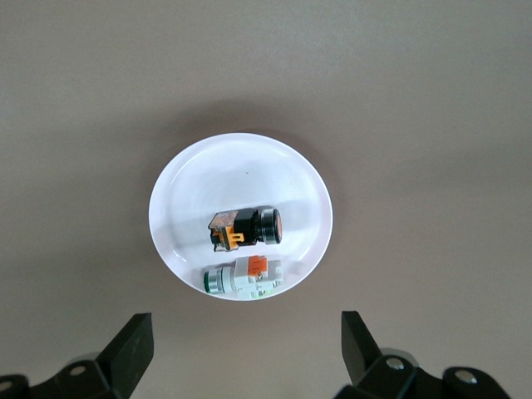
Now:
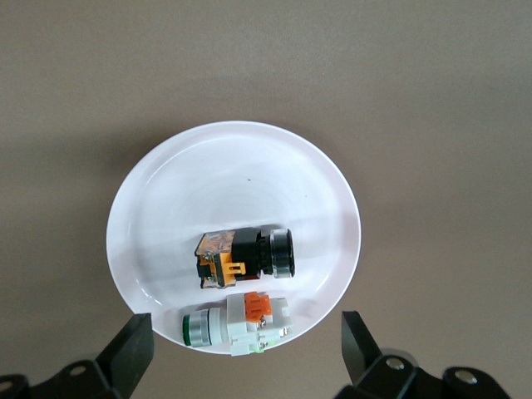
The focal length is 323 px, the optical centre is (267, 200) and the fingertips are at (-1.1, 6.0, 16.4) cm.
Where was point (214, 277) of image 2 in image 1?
[222, 243]
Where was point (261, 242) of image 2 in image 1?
[255, 219]
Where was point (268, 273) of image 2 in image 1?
[261, 240]
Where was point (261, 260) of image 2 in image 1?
[254, 232]
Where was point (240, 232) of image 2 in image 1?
[242, 211]
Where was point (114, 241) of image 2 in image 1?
[154, 220]
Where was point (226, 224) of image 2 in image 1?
[232, 206]
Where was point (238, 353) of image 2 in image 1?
[243, 299]
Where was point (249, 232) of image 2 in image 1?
[248, 211]
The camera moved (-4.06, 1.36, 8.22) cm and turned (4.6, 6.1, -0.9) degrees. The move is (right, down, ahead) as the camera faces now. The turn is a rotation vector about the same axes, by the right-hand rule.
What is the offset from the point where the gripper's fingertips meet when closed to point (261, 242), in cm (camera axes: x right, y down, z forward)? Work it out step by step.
In image 1: (255, 219)
Lens distortion: small
With the camera's turn undone = (255, 219) rotated by (-4.6, -6.1, 0.9) degrees = (220, 245)
Parallax in x = 220 - 261 = -41 px
Pixels from centre = 220 - 267 = -47 px
Depth = (focal length * move right - pixels from centre * move ahead) / parallax = (323 * (-4.06) - (-47) * 8.22) / (-41) = (-1311.38 - (-386.34)) / (-41) = -925.04 / (-41) = 22.6 cm
Right of the camera = (x - centre x) * depth / focal length = (261 - 267) * 22.6 / 323 = -0.4 cm
Down from the camera = (y - centre y) * depth / focal length = (242 - 200) * 22.6 / 323 = 2.9 cm
From the fingertips = (right, down, depth) - fingertips = (-0.4, 2.9, 22.6) - (-1.1, 6.0, 16.4) = (0.7, -3.1, 6.2) cm
Would the fingertips close on that exact spot? no
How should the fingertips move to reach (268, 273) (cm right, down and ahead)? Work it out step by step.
In image 1: (261, 240)
Lens distortion: small
With the camera's turn undone = (261, 240) rotated by (-4.6, -6.1, 0.9) degrees = (225, 267)
Parallax in x = 225 - 268 = -43 px
Pixels from centre = 225 - 267 = -42 px
Depth = (focal length * move right - pixels from centre * move ahead) / parallax = (323 * (-4.06) - (-42) * 8.22) / (-43) = (-1311.38 - (-345.24)) / (-43) = -966.14 / (-43) = 22.5 cm
Right of the camera = (x - centre x) * depth / focal length = (268 - 267) * 22.5 / 323 = 0.1 cm
Down from the camera = (y - centre y) * depth / focal length = (273 - 200) * 22.5 / 323 = 5.1 cm
From the fingertips = (right, down, depth) - fingertips = (0.1, 5.1, 22.5) - (-1.1, 6.0, 16.4) = (1.2, -0.9, 6.1) cm
Would the fingertips close on that exact spot? no
